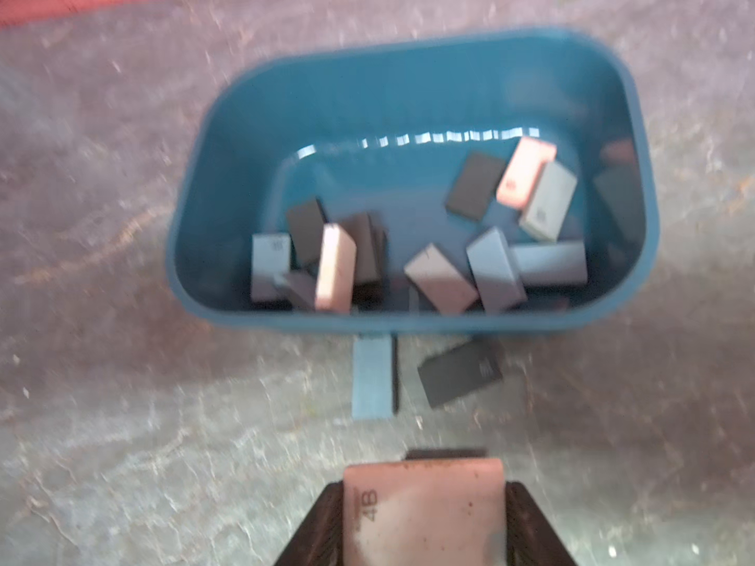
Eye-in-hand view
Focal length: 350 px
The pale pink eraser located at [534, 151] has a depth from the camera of 9.3 in.
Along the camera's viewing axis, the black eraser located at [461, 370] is 8.0 in out.
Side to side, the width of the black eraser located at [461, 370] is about 1.0 in.
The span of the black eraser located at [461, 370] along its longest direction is 1.7 in.
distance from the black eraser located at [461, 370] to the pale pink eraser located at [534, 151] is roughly 5.7 in
